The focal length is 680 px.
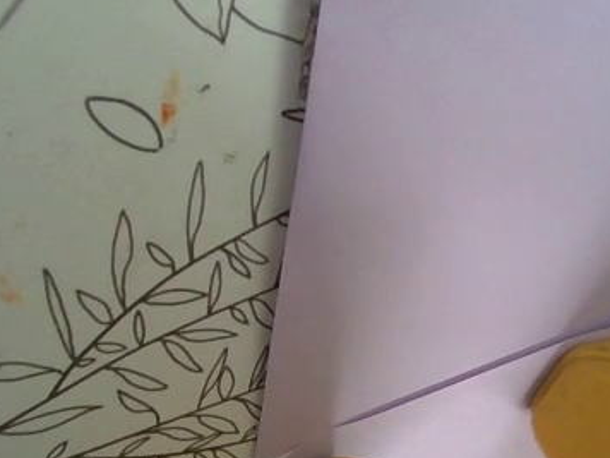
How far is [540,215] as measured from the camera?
0.310 feet

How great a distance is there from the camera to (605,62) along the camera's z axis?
0.088 metres

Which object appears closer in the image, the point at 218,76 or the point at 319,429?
the point at 218,76

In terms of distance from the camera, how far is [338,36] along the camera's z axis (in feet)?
0.207

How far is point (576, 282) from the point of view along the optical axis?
109mm

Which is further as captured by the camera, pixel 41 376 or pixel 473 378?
pixel 473 378

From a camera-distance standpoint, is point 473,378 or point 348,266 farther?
point 473,378

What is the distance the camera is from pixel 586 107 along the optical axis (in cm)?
8.9

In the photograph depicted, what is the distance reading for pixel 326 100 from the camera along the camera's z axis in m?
0.065

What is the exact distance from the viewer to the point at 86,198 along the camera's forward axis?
0.057 metres

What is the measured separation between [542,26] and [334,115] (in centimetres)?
3.0

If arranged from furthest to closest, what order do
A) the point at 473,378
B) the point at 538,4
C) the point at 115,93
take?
1. the point at 473,378
2. the point at 538,4
3. the point at 115,93

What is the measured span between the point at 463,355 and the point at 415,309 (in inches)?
0.68

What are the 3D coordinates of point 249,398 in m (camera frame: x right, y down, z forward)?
(-0.006, 0.020, 0.078)

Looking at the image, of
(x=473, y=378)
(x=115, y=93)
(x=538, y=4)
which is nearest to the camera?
(x=115, y=93)

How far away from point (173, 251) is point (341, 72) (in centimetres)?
2.3

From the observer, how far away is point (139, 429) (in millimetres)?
71

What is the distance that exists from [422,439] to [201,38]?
7.3 cm

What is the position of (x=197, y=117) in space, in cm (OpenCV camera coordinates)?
(-0.9, -1.0, 5.9)

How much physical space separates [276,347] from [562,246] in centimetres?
5.1

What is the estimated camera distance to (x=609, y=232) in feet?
0.355

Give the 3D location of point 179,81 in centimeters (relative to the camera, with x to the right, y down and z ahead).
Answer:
(-1.1, -1.2, 5.7)

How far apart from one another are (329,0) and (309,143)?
1.3 cm
